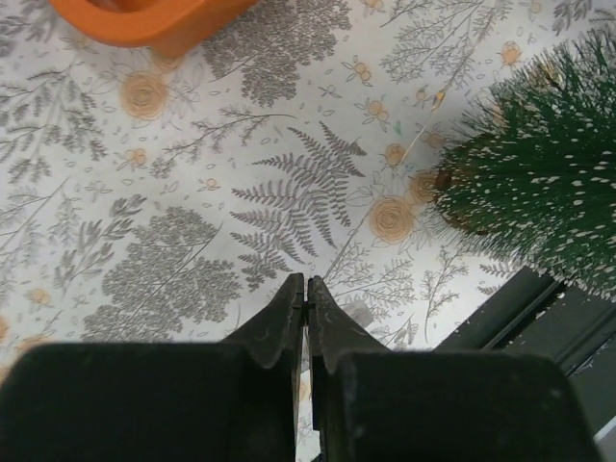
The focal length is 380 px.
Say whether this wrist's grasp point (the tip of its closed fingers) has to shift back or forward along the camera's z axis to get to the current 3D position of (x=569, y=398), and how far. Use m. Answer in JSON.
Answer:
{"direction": "back", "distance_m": 0.118}

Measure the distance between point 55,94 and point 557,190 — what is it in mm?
371

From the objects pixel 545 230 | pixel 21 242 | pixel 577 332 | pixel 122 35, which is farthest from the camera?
pixel 577 332

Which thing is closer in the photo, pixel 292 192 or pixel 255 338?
pixel 255 338

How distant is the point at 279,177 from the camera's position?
1.065 feet

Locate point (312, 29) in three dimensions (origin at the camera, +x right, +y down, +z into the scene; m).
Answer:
(0.003, -0.178, 0.323)

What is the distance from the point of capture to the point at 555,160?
0.569 feet

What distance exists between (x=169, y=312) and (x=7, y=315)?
0.14 meters

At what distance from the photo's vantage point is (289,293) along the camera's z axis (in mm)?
125

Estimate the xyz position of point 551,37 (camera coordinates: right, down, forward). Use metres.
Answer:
(0.219, -0.179, 0.336)

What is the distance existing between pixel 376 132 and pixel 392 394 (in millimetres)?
309

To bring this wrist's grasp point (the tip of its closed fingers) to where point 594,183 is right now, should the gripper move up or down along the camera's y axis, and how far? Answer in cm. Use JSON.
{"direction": "up", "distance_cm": 4.2}

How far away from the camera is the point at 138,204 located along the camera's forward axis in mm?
318

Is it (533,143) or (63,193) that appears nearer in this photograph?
(533,143)

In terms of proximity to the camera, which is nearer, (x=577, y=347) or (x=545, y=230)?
(x=545, y=230)

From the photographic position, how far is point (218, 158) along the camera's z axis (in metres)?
0.32

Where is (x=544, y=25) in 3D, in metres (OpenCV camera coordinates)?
(0.212, -0.189, 0.335)

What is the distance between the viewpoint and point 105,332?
0.32m

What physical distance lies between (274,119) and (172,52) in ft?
0.32

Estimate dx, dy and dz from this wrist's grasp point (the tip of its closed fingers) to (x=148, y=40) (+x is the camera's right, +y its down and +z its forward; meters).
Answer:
(-0.092, -0.132, 0.067)

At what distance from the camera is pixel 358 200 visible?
0.33 meters

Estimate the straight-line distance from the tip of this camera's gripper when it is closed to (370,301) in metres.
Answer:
0.20

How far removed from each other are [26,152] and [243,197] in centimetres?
18.5

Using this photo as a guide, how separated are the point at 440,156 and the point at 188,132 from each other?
221mm

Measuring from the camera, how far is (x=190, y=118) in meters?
0.32

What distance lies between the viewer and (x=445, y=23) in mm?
330

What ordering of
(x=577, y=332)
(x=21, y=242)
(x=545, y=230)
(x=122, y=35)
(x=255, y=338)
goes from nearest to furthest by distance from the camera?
(x=255, y=338) < (x=545, y=230) < (x=122, y=35) < (x=21, y=242) < (x=577, y=332)
